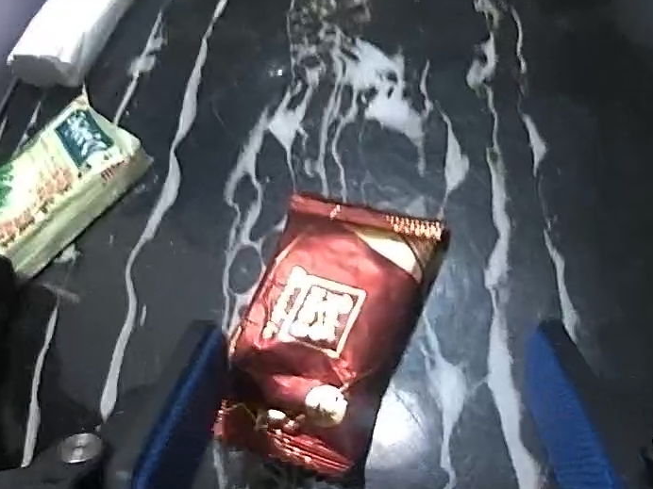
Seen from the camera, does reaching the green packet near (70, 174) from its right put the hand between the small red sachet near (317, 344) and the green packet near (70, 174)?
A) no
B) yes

B

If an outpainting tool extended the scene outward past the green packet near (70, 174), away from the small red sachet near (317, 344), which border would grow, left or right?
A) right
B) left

B

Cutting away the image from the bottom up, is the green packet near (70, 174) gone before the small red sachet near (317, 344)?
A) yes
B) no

B

